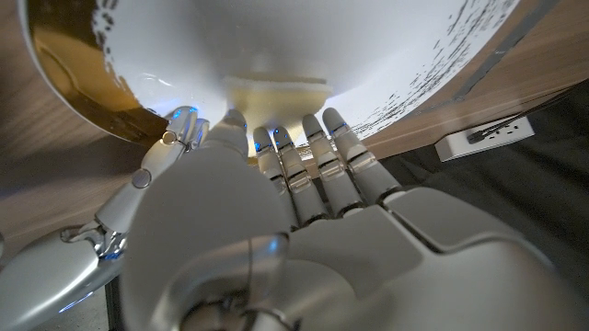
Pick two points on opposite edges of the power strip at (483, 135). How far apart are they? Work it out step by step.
Real size ≈ 5.0 cm
Opposite edges: (480, 126), (487, 149)
Size in pixels = sqrt((487 - 480)^2 + (149 - 126)^2) = 24 px
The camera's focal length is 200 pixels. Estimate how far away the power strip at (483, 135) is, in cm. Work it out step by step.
Depth = focal length * real size / size in pixels = 200 * 5.0 / 24 = 41.7 cm
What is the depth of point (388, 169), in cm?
52.9
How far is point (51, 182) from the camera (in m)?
0.209
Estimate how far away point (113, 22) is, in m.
0.088
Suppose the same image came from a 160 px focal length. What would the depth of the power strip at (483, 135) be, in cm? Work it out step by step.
Depth = focal length * real size / size in pixels = 160 * 5.0 / 24 = 33.3 cm
